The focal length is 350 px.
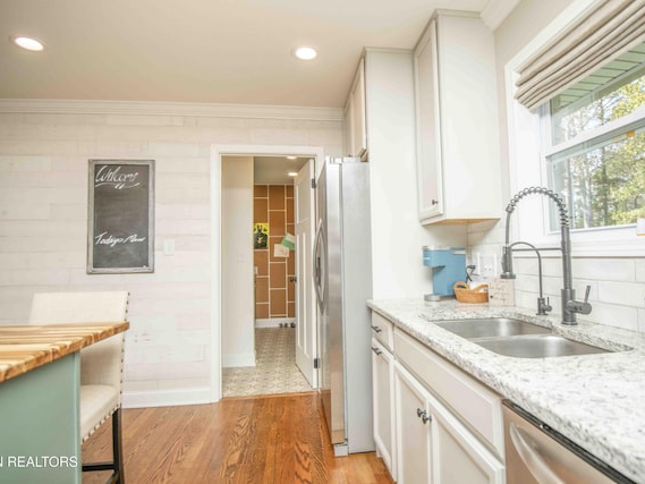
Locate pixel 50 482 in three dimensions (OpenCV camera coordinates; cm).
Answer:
(-84, 75, 113)

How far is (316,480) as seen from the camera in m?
1.78

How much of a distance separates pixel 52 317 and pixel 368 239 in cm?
167

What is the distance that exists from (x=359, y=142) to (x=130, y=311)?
2.20m

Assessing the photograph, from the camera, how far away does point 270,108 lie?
3.02 m

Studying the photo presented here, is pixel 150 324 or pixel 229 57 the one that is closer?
pixel 229 57

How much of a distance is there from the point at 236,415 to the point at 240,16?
2.57 m

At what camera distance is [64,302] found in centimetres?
178

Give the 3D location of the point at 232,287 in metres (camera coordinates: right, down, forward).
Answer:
(-0.93, 0.48, 3.74)

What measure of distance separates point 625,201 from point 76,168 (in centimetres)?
354

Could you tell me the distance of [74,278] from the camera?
285 centimetres

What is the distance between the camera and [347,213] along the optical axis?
2077 millimetres

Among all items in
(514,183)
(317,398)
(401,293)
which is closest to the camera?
(514,183)

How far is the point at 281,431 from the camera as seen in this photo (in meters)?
2.31

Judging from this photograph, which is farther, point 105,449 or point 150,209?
point 150,209

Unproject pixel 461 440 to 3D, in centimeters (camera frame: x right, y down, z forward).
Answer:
(38, 54, 95)

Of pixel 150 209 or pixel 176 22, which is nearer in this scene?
pixel 176 22

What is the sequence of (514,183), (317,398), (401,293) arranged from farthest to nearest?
(317,398), (401,293), (514,183)

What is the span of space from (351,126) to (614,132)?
67.4 inches

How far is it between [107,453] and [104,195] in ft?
6.06

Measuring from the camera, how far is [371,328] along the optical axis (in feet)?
6.68

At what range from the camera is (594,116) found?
1.42m

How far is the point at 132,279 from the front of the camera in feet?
9.41
